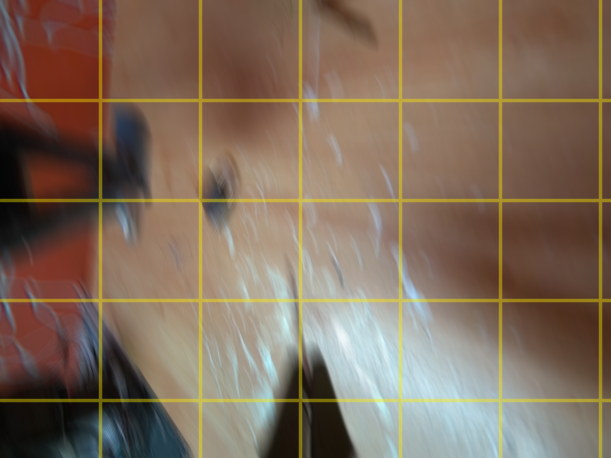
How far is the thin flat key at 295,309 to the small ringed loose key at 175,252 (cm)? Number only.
20.3
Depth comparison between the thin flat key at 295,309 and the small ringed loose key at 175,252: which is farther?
small ringed loose key
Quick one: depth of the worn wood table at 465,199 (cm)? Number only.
12.9
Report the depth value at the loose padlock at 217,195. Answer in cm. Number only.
24.5
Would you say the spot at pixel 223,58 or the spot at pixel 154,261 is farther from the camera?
spot at pixel 154,261
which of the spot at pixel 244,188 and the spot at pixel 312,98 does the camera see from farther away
spot at pixel 244,188
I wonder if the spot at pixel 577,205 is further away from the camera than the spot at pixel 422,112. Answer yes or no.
no
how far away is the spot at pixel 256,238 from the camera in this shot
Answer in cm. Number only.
22.8
